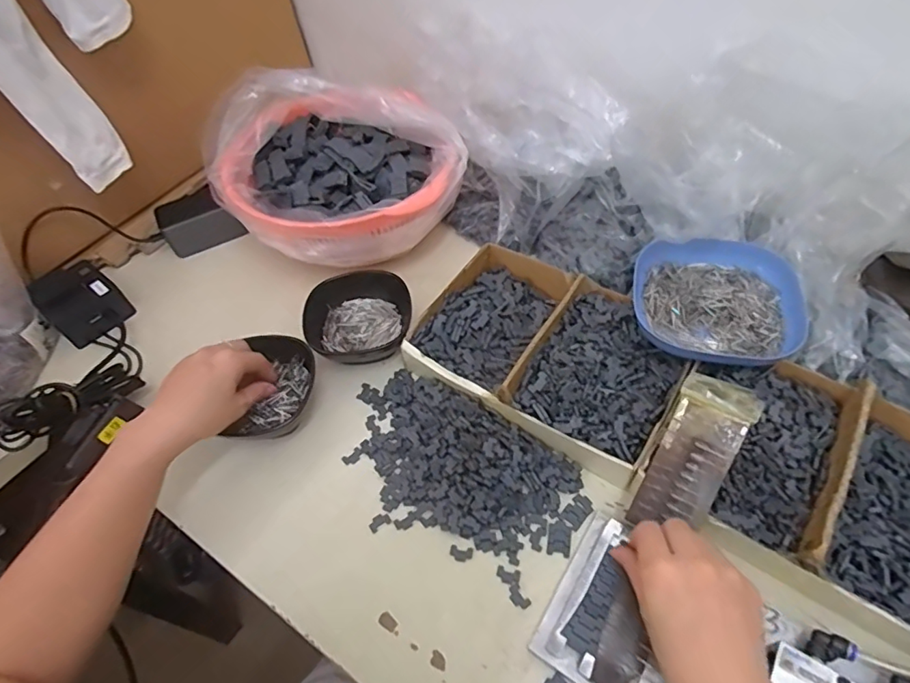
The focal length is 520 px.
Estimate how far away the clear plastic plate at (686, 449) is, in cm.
38.9
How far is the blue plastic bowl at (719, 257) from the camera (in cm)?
48.5
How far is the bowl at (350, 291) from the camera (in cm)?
54.4
